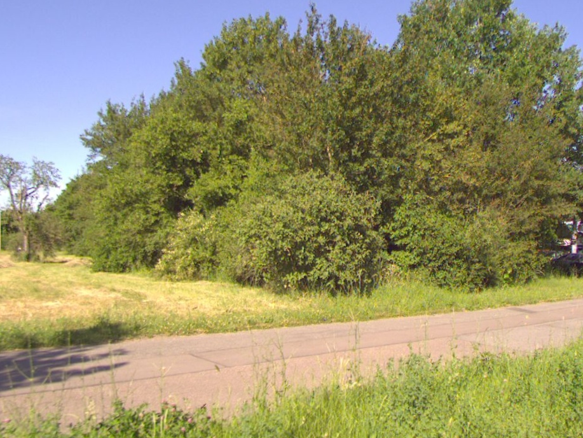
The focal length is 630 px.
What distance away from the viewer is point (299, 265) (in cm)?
1434

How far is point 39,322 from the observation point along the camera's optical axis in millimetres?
9142

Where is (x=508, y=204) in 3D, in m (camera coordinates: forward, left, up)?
(22.01, -7.64, 0.48)

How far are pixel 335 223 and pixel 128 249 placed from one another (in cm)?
1332

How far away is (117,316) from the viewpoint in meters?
9.93

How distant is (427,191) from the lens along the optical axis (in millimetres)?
18138

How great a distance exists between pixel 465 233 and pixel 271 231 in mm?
7167

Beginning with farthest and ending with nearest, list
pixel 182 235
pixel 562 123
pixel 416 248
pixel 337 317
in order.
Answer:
pixel 562 123, pixel 182 235, pixel 416 248, pixel 337 317

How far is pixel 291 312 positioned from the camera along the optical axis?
11374mm

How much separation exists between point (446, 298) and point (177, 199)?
1355 centimetres

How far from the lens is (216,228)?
1995 centimetres

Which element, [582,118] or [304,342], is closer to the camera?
[304,342]

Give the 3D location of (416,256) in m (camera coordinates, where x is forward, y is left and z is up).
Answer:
(17.35, -3.45, -0.99)

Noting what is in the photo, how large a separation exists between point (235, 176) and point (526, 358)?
16.5 m

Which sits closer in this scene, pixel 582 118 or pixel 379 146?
pixel 379 146

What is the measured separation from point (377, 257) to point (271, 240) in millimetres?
5532

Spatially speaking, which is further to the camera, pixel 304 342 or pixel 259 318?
pixel 259 318

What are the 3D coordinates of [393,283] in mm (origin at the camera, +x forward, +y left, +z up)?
(15247, -2498, -1517)

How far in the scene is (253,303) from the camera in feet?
43.7

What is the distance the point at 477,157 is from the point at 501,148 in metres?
3.55

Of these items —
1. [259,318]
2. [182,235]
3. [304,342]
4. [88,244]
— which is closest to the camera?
[304,342]

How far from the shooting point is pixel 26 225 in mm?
47525

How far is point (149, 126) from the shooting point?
2321 centimetres
